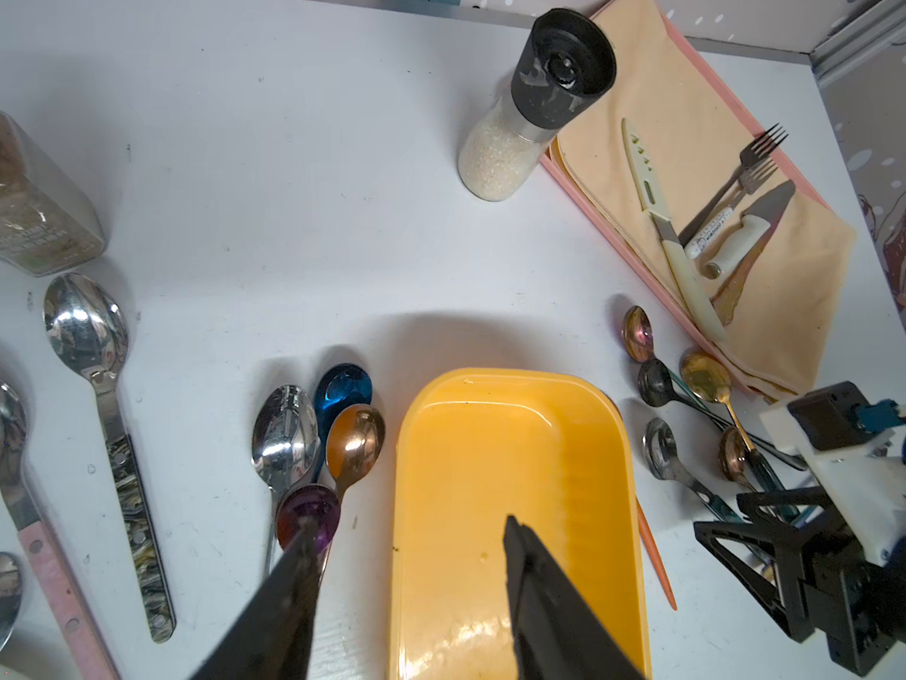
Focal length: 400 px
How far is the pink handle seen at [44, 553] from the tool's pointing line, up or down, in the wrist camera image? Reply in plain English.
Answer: Estimate: 4.9 inches down.
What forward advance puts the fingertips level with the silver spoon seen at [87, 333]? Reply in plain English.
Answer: 5.8 inches from the fingertips.
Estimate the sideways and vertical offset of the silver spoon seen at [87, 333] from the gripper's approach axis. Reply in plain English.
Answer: Move the gripper 7.8 inches left and 1.0 inches down.
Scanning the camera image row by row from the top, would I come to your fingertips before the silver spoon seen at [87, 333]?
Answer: No.
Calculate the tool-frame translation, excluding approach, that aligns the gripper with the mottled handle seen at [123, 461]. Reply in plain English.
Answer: Shift 7.0 inches left and 3.6 inches down.
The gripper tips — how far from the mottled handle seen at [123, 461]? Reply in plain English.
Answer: 9.1 inches, roughly.
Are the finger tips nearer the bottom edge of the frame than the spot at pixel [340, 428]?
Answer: Yes.
